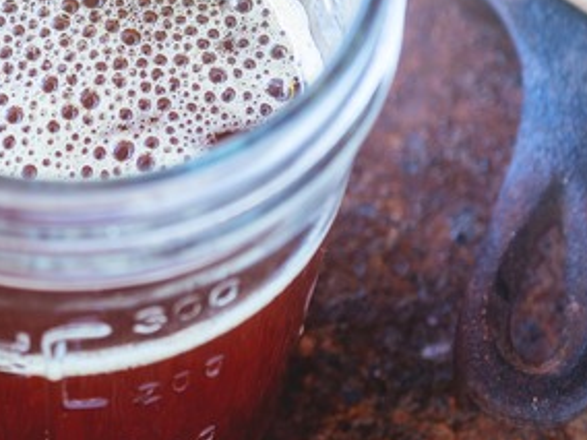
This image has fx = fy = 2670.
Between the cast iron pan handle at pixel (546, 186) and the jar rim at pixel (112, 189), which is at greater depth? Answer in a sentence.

Of the cast iron pan handle at pixel (546, 186) and the jar rim at pixel (112, 189), the one with the larger depth is the cast iron pan handle.

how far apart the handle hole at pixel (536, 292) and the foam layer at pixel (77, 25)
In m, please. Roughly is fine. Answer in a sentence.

The segment joining the handle hole at pixel (536, 292) and the foam layer at pixel (77, 25) has a length of 0.09 m.

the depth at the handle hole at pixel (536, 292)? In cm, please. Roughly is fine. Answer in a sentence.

The distance between the lens and the handle hole at pixel (536, 292) is 39 cm.

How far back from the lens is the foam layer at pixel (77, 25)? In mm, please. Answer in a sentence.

Seen from the camera, the foam layer at pixel (77, 25) lies at a depth of 353 mm.

